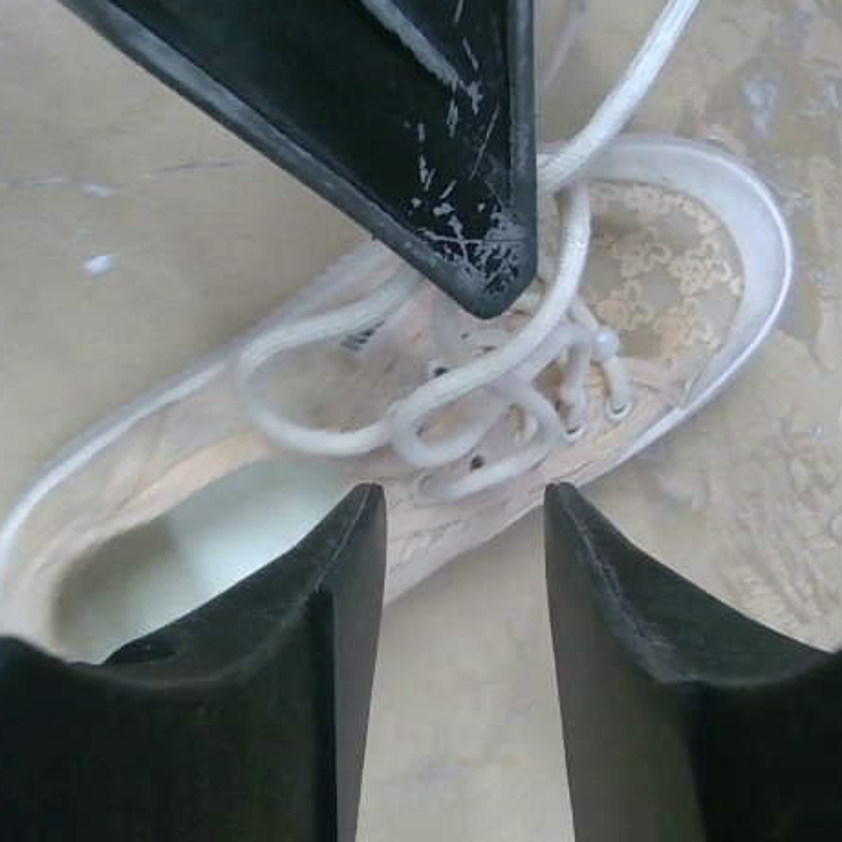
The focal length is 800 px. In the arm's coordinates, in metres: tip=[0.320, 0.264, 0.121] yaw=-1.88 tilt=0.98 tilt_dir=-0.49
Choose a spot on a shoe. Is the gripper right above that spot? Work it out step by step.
Shoe: pixel (507, 403)
Where the gripper would land: (420, 489)
Offset right in the picture: about 0.022 m
Offset up in the picture: about 0.021 m
Picture right, in the arm's axes = (cos(yaw), sin(yaw)) = (cos(-1.88), sin(-1.88)) = (-0.304, -0.953)
Picture up, in the arm's axes = (-sin(yaw), cos(yaw)) = (0.953, -0.304)
Move = offset right * picture right + offset up * picture up = 0.022 * (-0.304, -0.953) + 0.021 * (0.953, -0.304) = (0.013, -0.027) m
New position = tip + move = (0.320, 0.264) + (0.013, -0.027) = (0.333, 0.237) m
Distance to move = sqrt(0.013^2 + (-0.027)^2) = 0.030 m
Lined up (within 0.02 m)? 0.030 >= 0.02, so no
